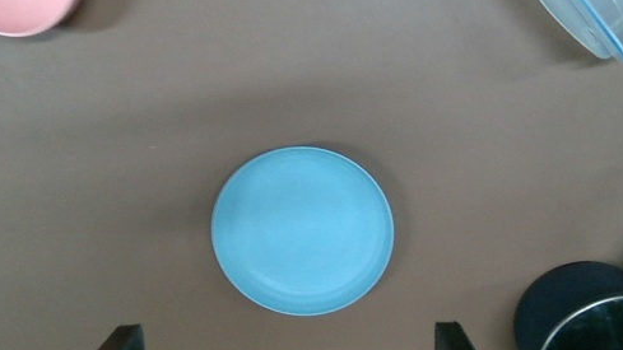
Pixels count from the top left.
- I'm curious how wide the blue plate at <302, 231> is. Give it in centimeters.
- Approximately 20 centimeters
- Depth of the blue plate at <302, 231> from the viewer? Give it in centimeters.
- Approximately 56 centimeters
